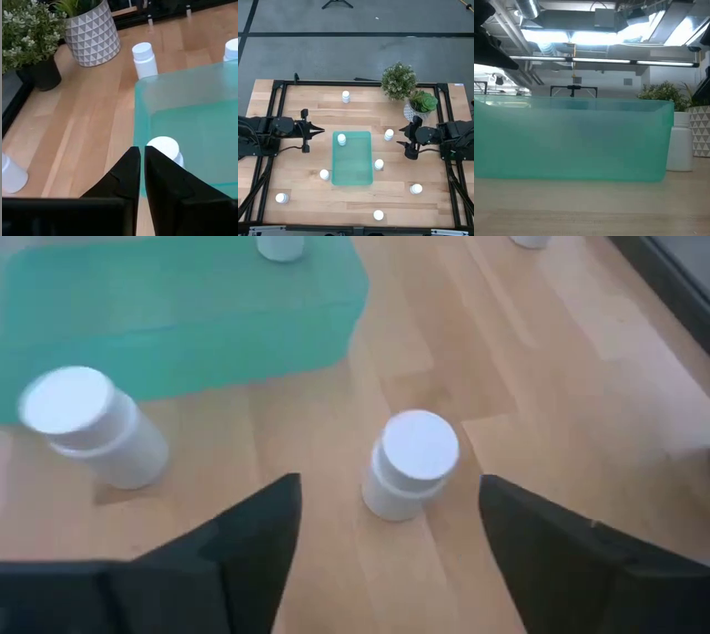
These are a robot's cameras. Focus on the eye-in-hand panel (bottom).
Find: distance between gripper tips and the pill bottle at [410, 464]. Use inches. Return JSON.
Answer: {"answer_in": 2.1}
